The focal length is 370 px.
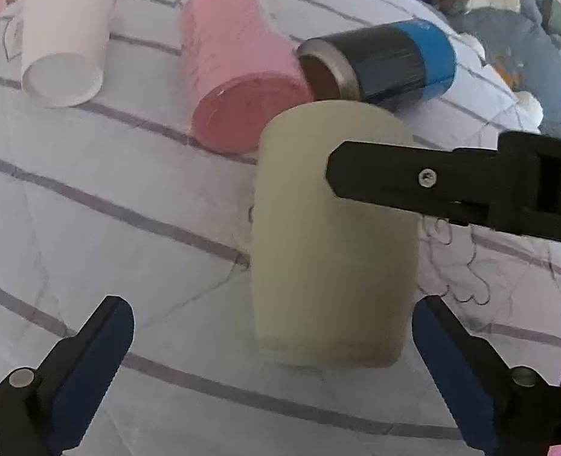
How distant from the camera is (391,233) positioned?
0.443 feet

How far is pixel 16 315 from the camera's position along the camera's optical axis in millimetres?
145

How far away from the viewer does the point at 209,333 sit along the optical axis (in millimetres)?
168

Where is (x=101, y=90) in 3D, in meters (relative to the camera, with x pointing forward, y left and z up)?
(0.210, 0.116, 0.088)

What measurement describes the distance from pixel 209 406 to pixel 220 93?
0.147 m

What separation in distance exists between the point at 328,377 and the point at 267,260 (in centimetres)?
7.4

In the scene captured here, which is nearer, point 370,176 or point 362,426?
point 370,176

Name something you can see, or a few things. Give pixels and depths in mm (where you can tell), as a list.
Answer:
- white paper cup (67, 46): 162 mm
- pale green cup (333, 240): 132 mm
- pink-filled clear jar (237, 64)
- striped table cloth (37, 222): 167 mm

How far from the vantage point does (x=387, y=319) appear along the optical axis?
0.132 meters

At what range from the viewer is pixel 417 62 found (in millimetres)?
210

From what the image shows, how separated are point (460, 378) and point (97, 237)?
0.555 feet

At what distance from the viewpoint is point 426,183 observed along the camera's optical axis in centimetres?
9.6

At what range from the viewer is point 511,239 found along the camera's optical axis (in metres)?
0.237

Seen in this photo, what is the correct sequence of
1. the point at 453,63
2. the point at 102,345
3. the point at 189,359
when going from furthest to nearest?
the point at 453,63, the point at 189,359, the point at 102,345

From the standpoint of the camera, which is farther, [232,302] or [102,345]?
[232,302]

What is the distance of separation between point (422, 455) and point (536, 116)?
0.736 metres

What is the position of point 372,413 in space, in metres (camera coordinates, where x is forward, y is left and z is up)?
(0.168, -0.046, -0.094)

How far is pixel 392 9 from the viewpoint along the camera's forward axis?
1.089 ft
